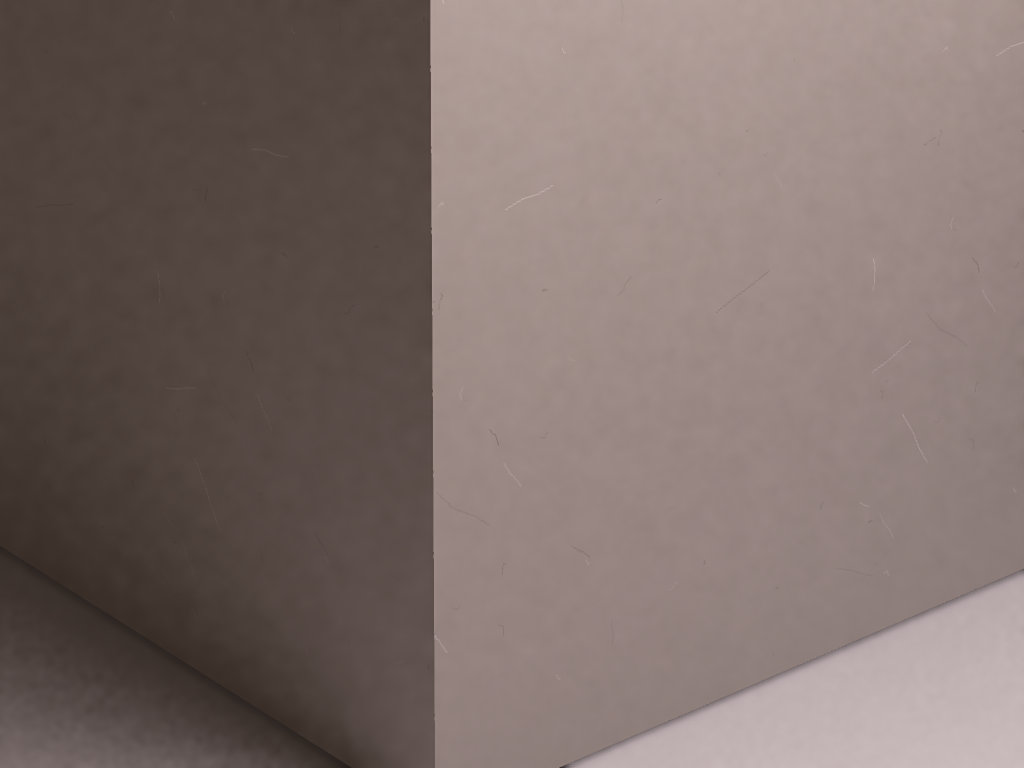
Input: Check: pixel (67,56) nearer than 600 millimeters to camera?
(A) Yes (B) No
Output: B
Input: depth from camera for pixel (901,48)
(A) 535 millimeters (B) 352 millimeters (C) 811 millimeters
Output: C
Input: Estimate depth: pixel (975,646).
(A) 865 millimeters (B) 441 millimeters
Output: A
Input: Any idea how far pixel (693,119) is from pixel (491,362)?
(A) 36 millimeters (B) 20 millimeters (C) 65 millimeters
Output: C
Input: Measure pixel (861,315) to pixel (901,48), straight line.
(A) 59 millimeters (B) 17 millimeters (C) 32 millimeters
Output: A
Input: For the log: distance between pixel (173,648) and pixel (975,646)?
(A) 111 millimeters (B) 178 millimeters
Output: B
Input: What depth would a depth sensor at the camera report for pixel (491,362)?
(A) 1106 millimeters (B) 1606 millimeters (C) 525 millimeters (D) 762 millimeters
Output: D
